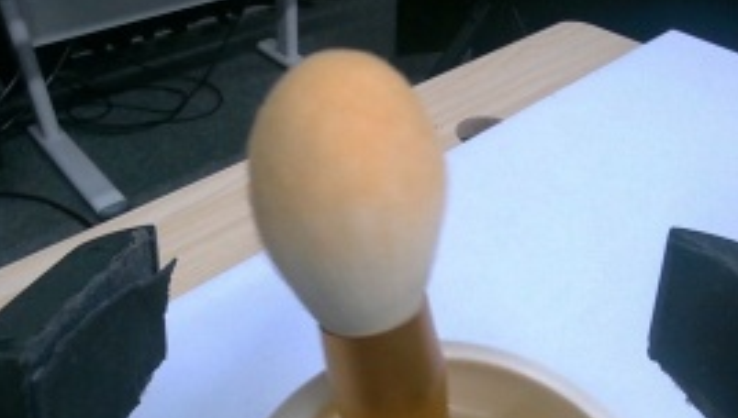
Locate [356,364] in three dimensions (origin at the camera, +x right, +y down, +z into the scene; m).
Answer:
(-0.002, 0.030, 0.115)

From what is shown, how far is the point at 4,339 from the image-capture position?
0.203ft

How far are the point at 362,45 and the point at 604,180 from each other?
1746 mm

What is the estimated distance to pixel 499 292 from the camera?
0.966 feet

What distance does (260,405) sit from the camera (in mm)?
237

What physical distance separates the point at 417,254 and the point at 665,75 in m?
0.454

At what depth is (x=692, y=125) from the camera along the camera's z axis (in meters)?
0.430

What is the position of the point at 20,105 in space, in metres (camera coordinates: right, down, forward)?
(-0.979, -0.290, 1.645)

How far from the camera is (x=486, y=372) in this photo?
150 mm

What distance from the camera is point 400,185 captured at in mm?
109

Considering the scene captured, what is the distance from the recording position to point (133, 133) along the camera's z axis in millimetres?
1591

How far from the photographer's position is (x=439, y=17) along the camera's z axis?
159.4cm

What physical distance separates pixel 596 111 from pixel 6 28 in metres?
1.401

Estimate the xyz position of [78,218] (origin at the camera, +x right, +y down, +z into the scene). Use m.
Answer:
(-0.672, 0.022, 1.356)

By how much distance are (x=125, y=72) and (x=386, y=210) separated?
192.9 centimetres

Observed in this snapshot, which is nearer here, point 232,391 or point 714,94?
point 232,391

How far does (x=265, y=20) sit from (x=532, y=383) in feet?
7.228

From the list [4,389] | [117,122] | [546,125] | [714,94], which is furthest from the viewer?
[117,122]

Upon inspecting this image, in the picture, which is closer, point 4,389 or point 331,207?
point 4,389

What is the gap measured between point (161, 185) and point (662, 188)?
4.153 feet

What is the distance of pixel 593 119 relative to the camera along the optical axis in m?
0.429

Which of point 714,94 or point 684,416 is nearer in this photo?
point 684,416

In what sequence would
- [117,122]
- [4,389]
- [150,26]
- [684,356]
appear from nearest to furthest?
[4,389] → [684,356] → [117,122] → [150,26]
